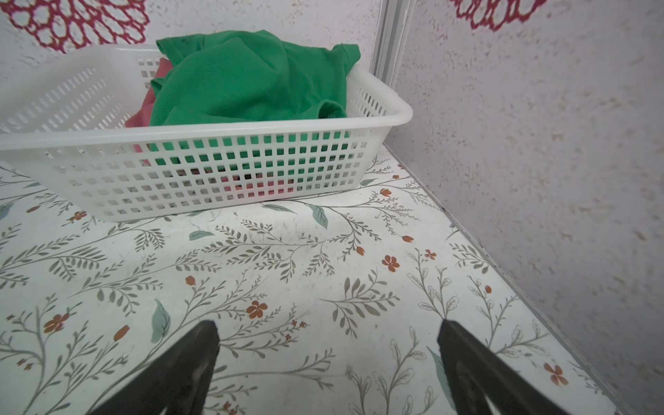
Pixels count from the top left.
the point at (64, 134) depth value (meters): 0.144
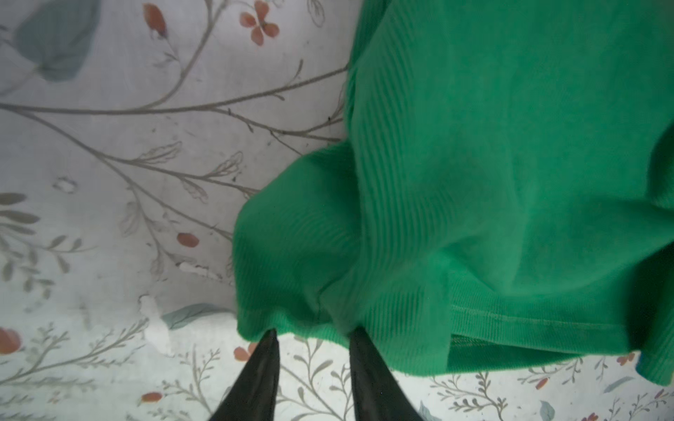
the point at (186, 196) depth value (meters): 0.092
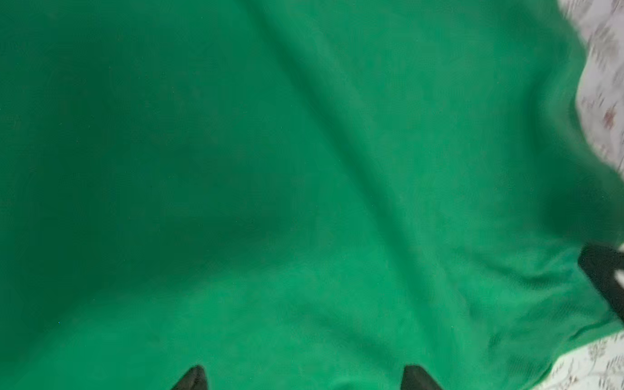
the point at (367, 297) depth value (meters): 0.160
